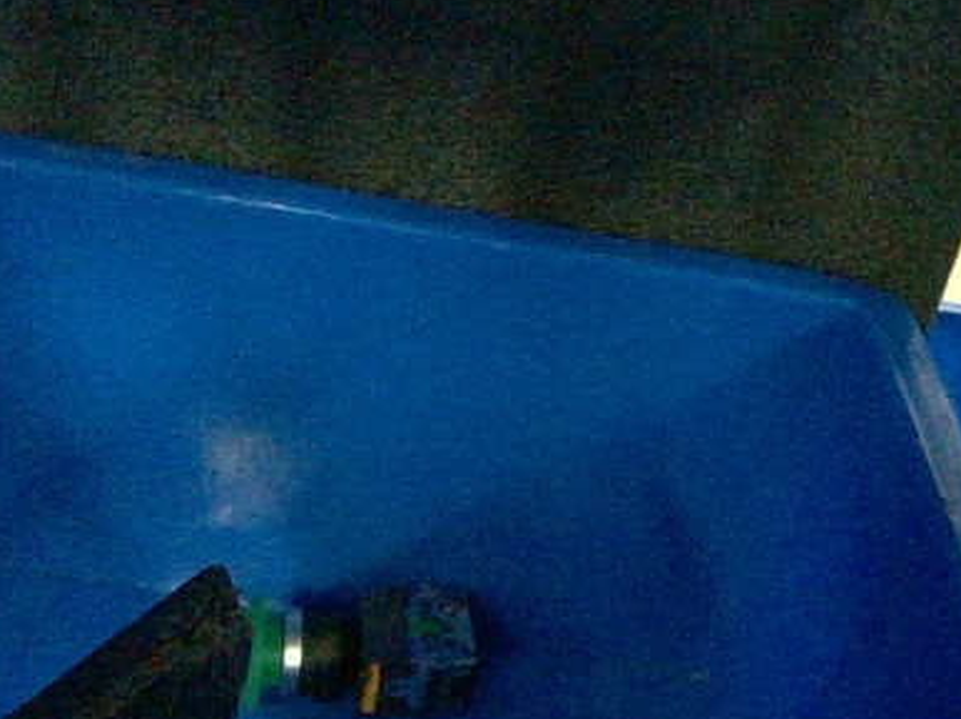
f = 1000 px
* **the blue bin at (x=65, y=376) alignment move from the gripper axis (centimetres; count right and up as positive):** -17, -9
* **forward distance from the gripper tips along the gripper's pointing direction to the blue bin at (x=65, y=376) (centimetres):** 20
